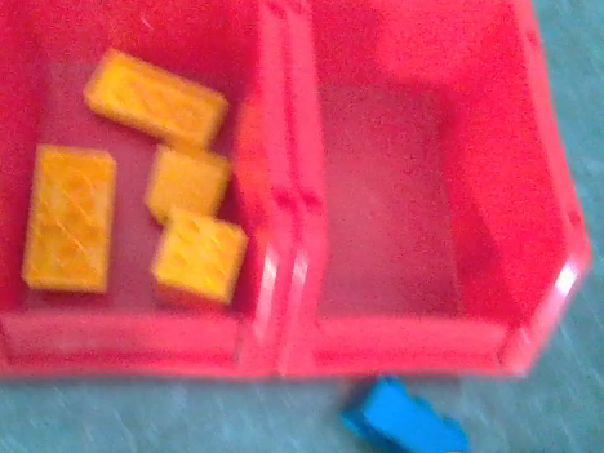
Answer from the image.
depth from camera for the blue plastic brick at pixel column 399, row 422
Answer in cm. The camera is 21.7 centimeters from the blue plastic brick at pixel column 399, row 422.
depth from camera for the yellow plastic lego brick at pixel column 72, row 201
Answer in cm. The camera is 22.4 centimeters from the yellow plastic lego brick at pixel column 72, row 201.
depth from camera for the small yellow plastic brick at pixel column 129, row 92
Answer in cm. The camera is 25.6 centimeters from the small yellow plastic brick at pixel column 129, row 92.
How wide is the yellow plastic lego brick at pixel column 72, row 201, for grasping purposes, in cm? Around 3.4 centimeters across.
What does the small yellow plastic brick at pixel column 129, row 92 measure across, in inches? Close to 1.3 inches.
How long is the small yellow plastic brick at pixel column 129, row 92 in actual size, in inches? That's around 2.7 inches.
